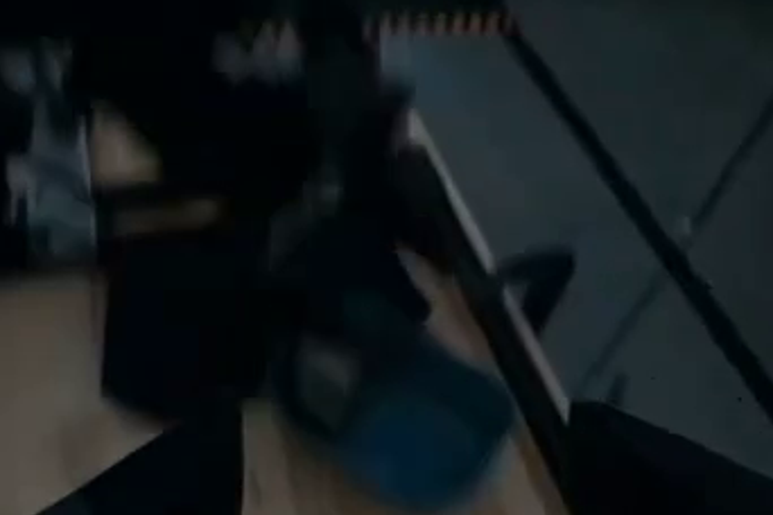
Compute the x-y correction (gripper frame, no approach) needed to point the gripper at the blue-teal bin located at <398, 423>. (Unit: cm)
Right: 2.3cm, down: 21.4cm.
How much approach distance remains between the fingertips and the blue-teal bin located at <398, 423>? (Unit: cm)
~37.3cm.
